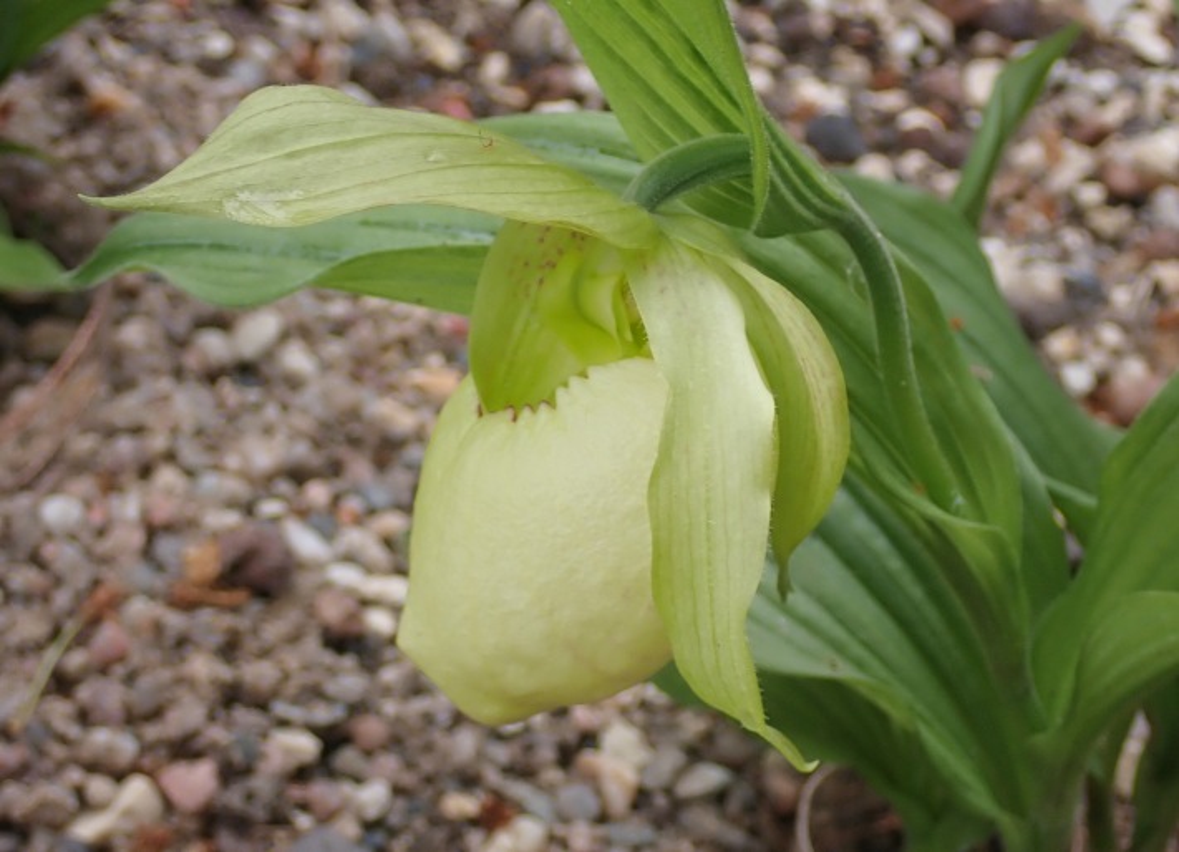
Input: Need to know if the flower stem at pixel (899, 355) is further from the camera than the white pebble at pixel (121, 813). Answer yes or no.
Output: no
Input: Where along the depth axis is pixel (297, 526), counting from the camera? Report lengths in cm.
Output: approx. 47.8 centimetres
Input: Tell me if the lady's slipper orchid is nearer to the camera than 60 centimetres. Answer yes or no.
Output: yes
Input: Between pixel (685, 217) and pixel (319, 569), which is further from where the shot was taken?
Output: pixel (319, 569)
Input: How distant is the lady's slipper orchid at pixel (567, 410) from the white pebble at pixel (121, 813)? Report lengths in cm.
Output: approx. 17.7 centimetres
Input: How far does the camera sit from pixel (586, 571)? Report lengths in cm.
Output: approx. 26.8 centimetres
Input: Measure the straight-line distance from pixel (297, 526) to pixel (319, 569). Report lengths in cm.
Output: approx. 1.4 centimetres
